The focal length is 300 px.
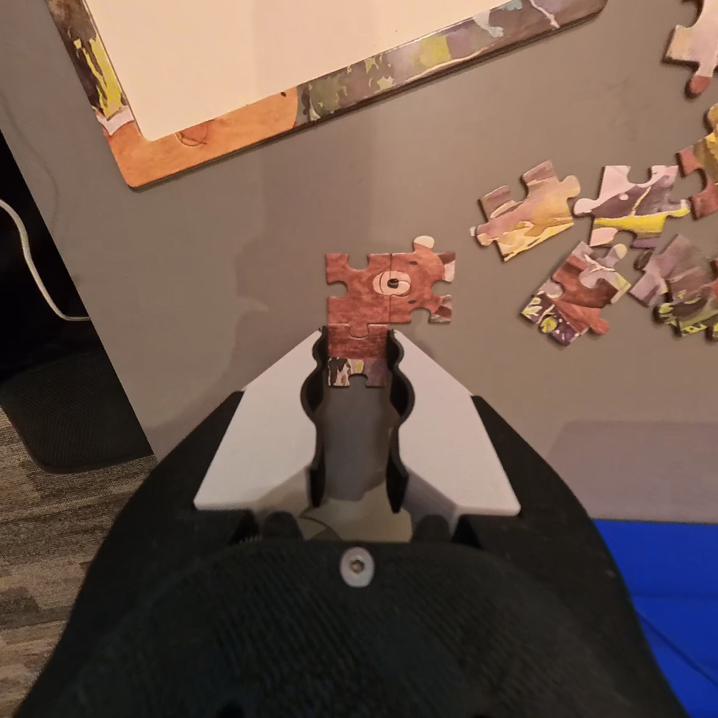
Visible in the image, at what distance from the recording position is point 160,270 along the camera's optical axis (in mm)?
153

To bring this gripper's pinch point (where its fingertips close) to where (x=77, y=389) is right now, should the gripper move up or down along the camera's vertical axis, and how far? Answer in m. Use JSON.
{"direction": "down", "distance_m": 0.038}

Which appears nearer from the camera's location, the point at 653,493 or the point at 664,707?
the point at 664,707

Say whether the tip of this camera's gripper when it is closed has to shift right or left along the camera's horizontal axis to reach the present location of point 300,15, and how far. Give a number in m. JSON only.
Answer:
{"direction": "left", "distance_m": 0.024}

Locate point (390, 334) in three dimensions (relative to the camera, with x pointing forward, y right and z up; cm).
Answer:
(13.2, 1.4, 1.1)

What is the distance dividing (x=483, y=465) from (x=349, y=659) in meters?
0.046

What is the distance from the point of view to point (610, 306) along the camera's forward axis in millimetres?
151

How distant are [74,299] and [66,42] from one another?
14.2 cm

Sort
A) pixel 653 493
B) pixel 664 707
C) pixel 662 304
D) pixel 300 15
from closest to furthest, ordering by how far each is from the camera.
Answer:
pixel 664 707
pixel 300 15
pixel 662 304
pixel 653 493

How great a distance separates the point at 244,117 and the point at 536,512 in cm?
17.9

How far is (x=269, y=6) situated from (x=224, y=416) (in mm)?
166

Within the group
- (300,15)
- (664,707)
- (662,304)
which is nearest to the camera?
(664,707)

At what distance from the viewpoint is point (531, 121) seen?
132mm

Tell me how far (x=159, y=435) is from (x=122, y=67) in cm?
17.8

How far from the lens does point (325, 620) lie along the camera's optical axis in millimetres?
44

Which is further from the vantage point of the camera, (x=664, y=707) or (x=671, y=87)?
(x=671, y=87)

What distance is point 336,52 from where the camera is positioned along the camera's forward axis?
12.7 cm

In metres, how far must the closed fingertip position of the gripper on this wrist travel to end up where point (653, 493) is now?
0.196

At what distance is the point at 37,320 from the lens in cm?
21.3

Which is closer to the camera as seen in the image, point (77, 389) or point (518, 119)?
point (518, 119)

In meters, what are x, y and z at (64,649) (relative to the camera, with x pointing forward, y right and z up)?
(0.044, -0.043, -0.043)

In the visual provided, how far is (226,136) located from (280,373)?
4.55 inches

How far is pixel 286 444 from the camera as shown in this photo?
0.250 ft

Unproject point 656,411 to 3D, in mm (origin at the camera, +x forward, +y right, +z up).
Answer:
(163, 161, -29)

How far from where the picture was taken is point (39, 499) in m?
1.034

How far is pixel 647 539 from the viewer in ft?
0.539

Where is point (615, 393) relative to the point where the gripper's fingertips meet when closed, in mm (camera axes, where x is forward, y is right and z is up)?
(9, 137, -33)
